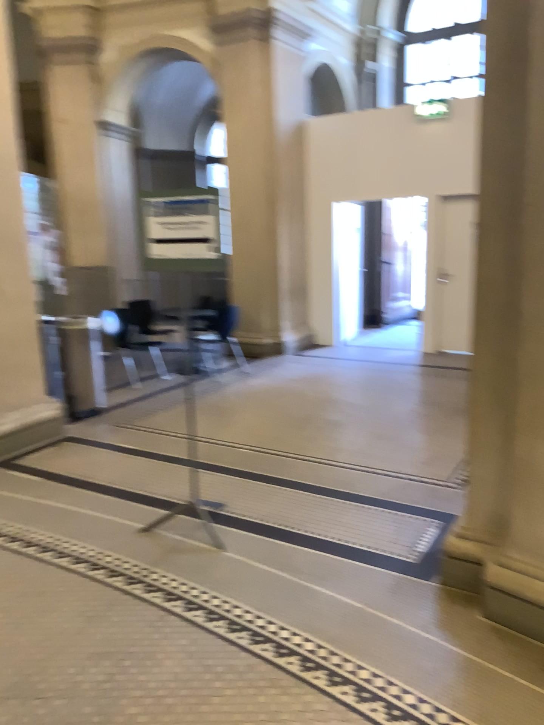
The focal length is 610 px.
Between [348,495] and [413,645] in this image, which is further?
[348,495]

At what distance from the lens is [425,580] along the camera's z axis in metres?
2.76

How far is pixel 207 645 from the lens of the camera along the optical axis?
2.36 m

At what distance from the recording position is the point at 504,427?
8.39 feet

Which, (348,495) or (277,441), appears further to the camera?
(277,441)

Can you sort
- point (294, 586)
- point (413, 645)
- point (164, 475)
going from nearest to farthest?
point (413, 645) → point (294, 586) → point (164, 475)

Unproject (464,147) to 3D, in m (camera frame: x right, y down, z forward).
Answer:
(0.78, -0.84, 2.45)

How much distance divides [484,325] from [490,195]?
523 millimetres

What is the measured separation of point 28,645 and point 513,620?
1913mm

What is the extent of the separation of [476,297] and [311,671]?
62.2 inches

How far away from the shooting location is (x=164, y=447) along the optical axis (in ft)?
15.1

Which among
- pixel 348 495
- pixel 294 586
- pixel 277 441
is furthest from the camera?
pixel 277 441

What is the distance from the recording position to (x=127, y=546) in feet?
10.3

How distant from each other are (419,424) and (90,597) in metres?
2.97

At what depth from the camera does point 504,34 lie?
2.23 metres

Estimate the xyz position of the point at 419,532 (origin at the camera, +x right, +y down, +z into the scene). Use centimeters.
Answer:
(78, 94, 319)

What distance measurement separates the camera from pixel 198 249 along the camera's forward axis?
3.06m

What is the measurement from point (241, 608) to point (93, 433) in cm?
273

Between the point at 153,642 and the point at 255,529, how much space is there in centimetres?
99

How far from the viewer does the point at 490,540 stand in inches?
105

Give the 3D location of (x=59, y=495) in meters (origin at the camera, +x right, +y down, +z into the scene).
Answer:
(-1.33, 0.89, 3.81)

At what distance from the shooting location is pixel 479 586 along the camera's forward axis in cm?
254
